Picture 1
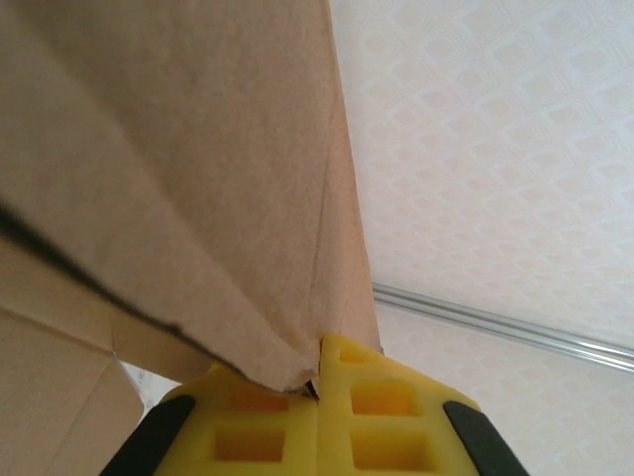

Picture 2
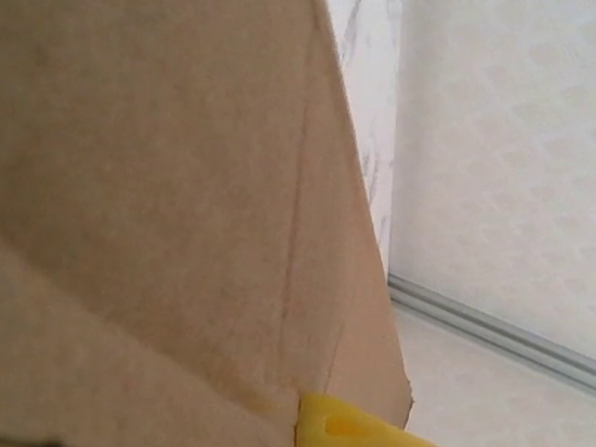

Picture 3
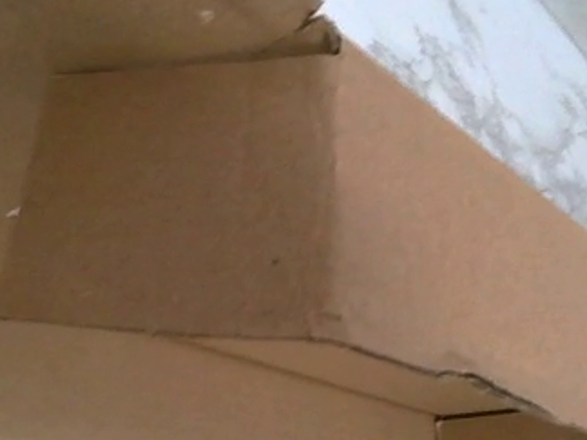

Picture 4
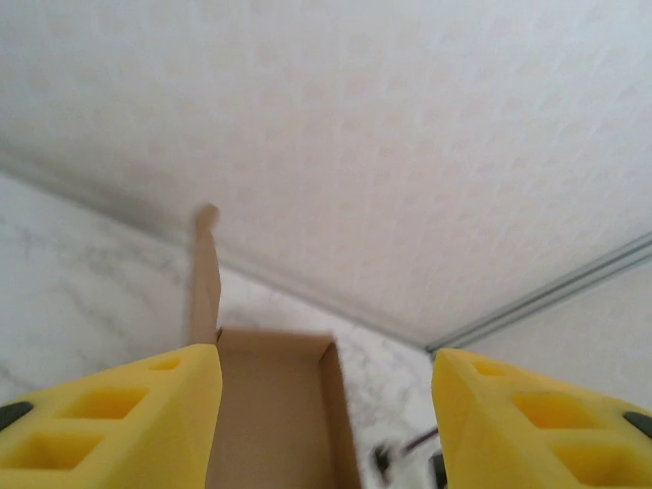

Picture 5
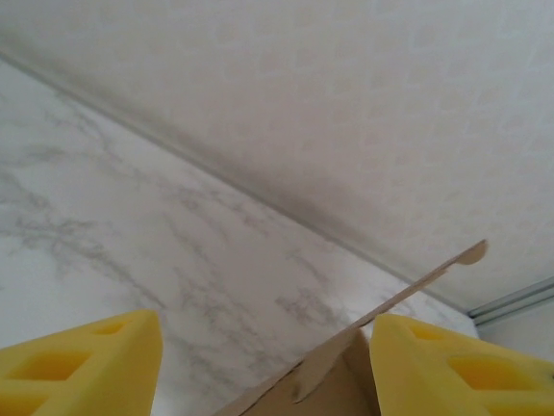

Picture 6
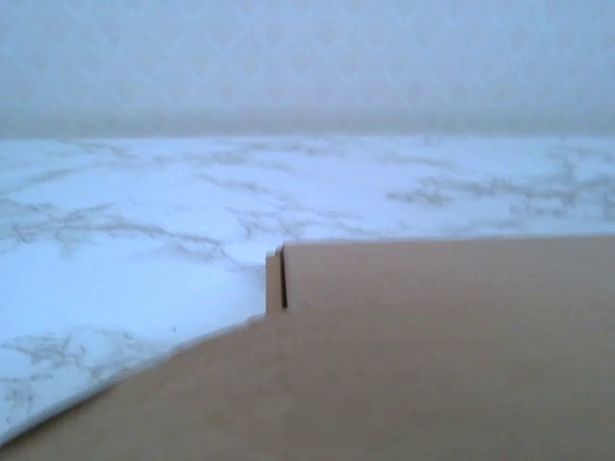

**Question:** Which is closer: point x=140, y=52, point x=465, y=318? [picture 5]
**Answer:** point x=140, y=52

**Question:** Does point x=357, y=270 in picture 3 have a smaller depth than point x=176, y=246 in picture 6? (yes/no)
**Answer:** yes

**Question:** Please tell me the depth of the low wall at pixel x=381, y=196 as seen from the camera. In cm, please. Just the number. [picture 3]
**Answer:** 10.9

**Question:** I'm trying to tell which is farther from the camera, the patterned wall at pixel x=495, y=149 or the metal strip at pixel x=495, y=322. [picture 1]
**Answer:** metal strip

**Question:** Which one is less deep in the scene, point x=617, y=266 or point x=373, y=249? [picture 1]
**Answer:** point x=617, y=266

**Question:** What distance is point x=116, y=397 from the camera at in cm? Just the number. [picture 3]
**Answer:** 24.4

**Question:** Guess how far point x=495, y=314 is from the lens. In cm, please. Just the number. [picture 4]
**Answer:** 87.5

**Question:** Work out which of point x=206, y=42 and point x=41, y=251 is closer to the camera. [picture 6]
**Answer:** point x=41, y=251

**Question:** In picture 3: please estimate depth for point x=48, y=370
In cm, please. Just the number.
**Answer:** 22.8

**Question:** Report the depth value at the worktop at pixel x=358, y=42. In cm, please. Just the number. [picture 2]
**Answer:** 46.1

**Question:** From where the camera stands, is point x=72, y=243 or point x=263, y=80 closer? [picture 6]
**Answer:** point x=72, y=243

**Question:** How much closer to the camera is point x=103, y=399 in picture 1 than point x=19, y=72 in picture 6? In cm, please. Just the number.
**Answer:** 23.4

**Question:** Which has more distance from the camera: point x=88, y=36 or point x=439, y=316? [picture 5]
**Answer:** point x=439, y=316

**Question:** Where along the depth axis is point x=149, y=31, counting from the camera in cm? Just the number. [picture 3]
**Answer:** 10.7

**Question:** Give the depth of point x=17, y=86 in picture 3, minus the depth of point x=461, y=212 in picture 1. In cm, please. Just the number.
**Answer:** -48.0

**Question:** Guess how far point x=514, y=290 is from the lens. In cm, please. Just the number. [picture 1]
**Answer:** 70.9

